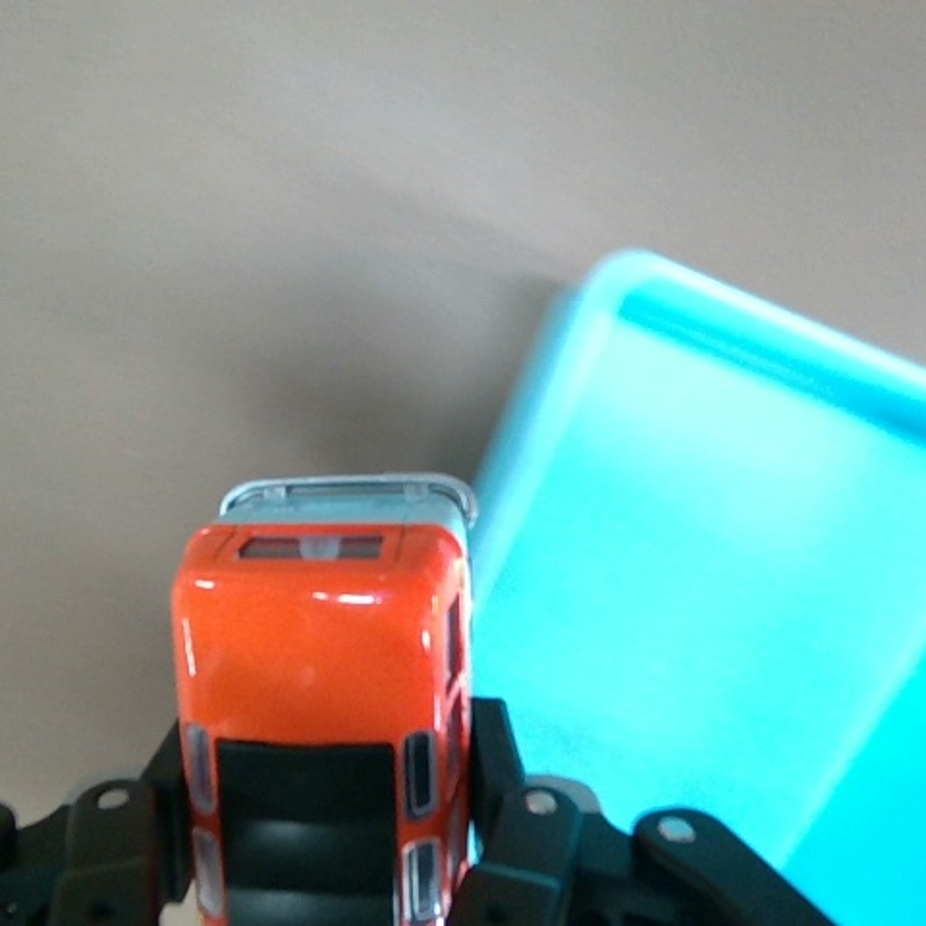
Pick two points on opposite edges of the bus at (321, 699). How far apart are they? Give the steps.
Physical size ~ 4.5 cm
Opposite edges: (178, 699), (467, 699)
Size in pixels = 467 - 178 = 289 px
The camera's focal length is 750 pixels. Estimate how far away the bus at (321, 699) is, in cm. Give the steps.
Depth = focal length * physical size / size in pixels = 750 * 4.5 / 289 = 11.7 cm
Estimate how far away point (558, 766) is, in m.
0.365
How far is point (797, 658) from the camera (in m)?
0.348
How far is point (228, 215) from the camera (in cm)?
30.5
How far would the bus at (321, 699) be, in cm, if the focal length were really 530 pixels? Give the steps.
Depth = focal length * physical size / size in pixels = 530 * 4.5 / 289 = 8.3 cm
